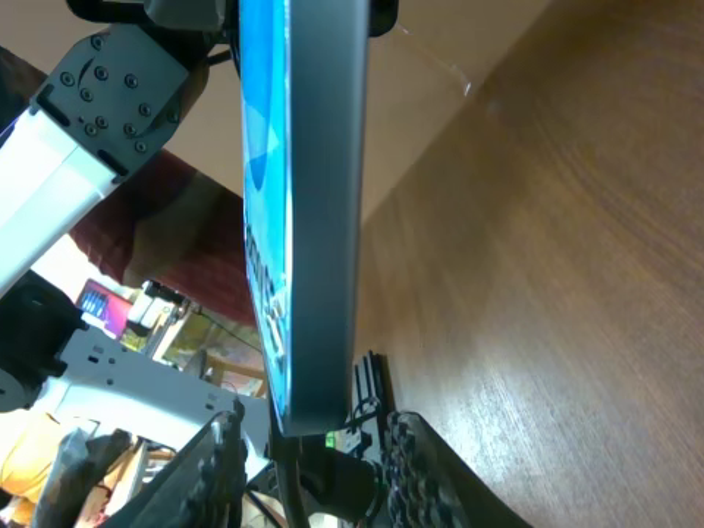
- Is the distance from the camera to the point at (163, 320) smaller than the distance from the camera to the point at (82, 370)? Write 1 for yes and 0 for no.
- 0
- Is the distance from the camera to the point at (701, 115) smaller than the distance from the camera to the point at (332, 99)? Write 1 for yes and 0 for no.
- 0
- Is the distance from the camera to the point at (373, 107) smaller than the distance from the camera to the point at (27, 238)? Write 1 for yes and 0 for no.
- 0
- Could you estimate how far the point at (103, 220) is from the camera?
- 89.8 centimetres.
